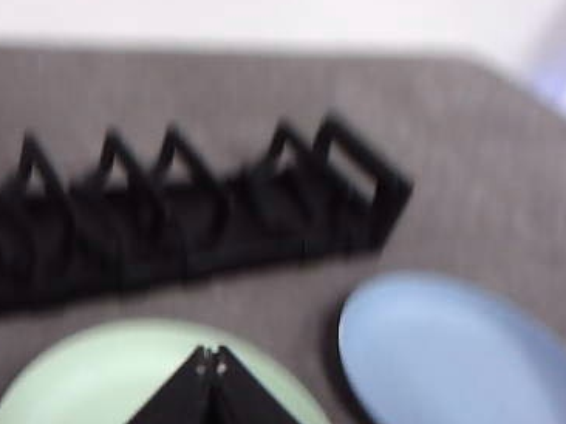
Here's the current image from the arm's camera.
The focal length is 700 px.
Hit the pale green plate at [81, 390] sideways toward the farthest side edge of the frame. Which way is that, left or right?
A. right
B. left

A. right

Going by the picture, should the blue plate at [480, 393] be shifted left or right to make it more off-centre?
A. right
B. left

A. right

